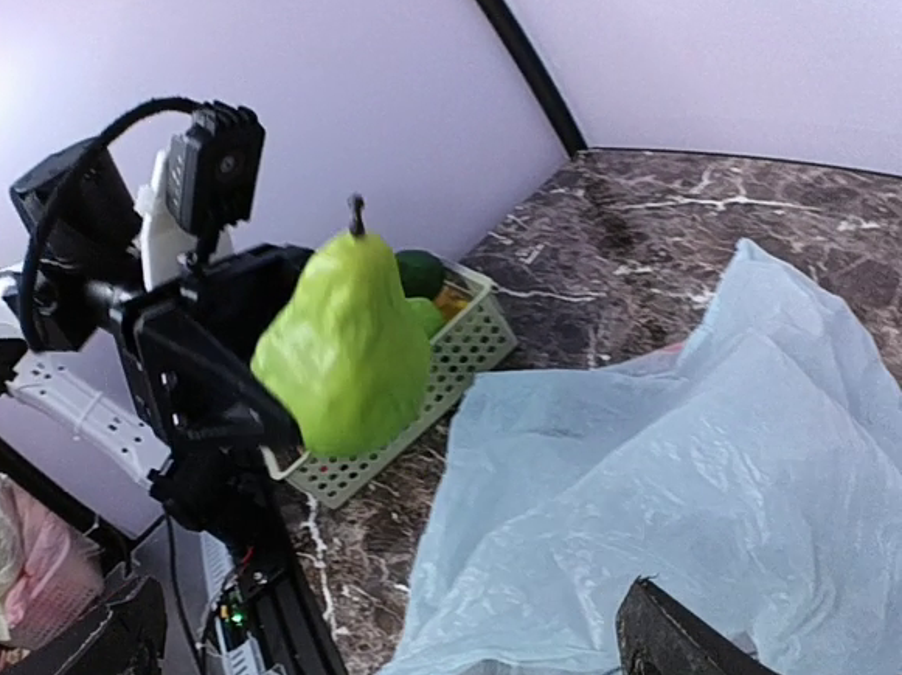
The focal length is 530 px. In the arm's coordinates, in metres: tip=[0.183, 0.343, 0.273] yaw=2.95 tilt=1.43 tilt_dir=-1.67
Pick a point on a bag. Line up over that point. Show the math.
Bag: at (724, 469)
Where the gripper would land: below the image
Error right in the image ≈ 0.085 m
Error up in the image ≈ 0.073 m
Image right, in the arm's axes = (cos(yaw), sin(yaw)) = (cos(2.95), sin(2.95)) = (-0.982, 0.190)
Image up, in the arm's axes = (-sin(yaw), cos(yaw)) = (-0.190, -0.982)
Move = error right · image right + error up · image up = 0.085 · (-0.982, 0.190) + 0.073 · (-0.190, -0.982) = (-0.097, -0.056) m
Target = tip + move = (0.183, 0.343) + (-0.097, -0.056) = (0.086, 0.287) m
Distance to move = √((-0.097)² + (-0.056)²) = 0.112 m
Lined up to begin with (within 0.02 m)? 0.112 ≥ 0.02, so no
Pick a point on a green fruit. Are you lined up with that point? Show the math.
Green fruit: at (340, 354)
Where the gripper would land: below the image
Error right in the image ≈ -0.024 m
Error up in the image ≈ 0.109 m
Image right, in the arm's axes = (cos(yaw), sin(yaw)) = (cos(2.95), sin(2.95)) = (-0.982, 0.190)
Image up, in the arm's axes = (-sin(yaw), cos(yaw)) = (-0.190, -0.982)
Move = error right · image right + error up · image up = -0.024 · (-0.982, 0.190) + 0.109 · (-0.190, -0.982) = (0.003, -0.112) m
Target = tip + move = (0.183, 0.343) + (0.003, -0.112) = (0.186, 0.231) m
Distance to move = √(0.003² + (-0.112)²) = 0.112 m
Lined up (within 0.02 m)? 0.112 ≥ 0.02, so no
